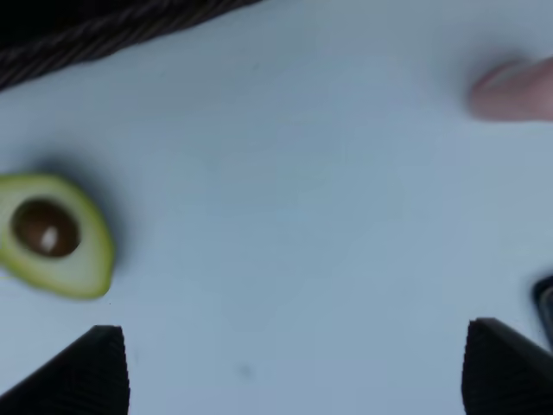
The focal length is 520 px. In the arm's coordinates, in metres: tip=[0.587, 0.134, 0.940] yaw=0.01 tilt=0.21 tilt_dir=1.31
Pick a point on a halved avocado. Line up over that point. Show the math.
Halved avocado: pixel (56, 244)
Going straight down, the gripper lands at: (266, 189)
Error right in the picture ≈ -0.125 m
Error up in the picture ≈ -0.027 m
Picture right, in the arm's axes = (cos(yaw), sin(yaw)) = (cos(0.01), sin(0.01)) = (1.000, 0.010)
Picture up, in the arm's axes = (-sin(yaw), cos(yaw)) = (-0.010, 1.000)
Move = error right · picture right + error up · picture up = -0.125 · (1.000, 0.010) + (-0.027) · (-0.010, 1.000) = (-0.125, -0.028) m
Goal = tip + move = (0.587, 0.134) + (-0.125, -0.028) = (0.462, 0.106) m
Length of the move = √((-0.125)² + (-0.028)²) = 0.128 m
Lined up already (within 0.02 m)? 0.128 ≥ 0.02, so no
